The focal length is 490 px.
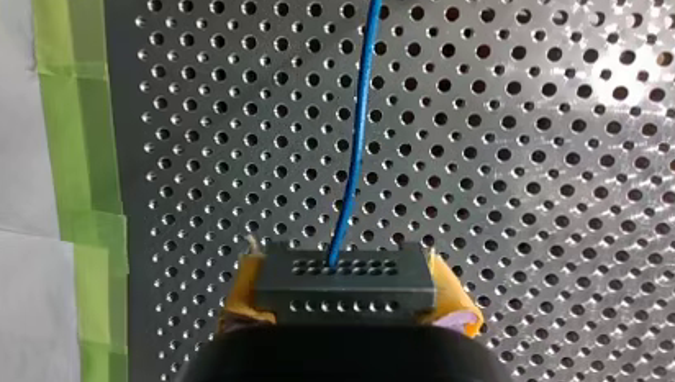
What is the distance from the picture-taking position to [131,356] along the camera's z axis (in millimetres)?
380

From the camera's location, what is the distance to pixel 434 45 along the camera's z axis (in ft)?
0.962

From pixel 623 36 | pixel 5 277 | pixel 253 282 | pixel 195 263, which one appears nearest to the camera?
pixel 253 282

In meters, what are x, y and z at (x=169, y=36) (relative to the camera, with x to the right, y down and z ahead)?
(-0.105, -0.096, 0.312)

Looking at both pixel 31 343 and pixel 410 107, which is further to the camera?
pixel 31 343

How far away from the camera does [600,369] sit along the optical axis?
1.100 feet

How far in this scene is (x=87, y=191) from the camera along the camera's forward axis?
13.69 inches

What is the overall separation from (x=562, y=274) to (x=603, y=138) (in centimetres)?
8.9

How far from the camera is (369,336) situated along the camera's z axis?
3.25 inches

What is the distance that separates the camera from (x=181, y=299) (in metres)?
0.361

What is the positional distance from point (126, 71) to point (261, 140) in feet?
0.318

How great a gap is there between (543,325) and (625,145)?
0.416ft

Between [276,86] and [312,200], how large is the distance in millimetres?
79

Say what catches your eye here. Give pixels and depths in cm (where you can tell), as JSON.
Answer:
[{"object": "blue cable", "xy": [357, 130]}, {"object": "black connector", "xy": [344, 279], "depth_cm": 11.3}]

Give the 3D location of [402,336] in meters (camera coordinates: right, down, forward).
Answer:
(0.011, 0.025, 0.083)

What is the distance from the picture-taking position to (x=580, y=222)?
0.309 metres

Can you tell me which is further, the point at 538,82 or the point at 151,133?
the point at 151,133

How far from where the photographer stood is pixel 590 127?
11.58 inches
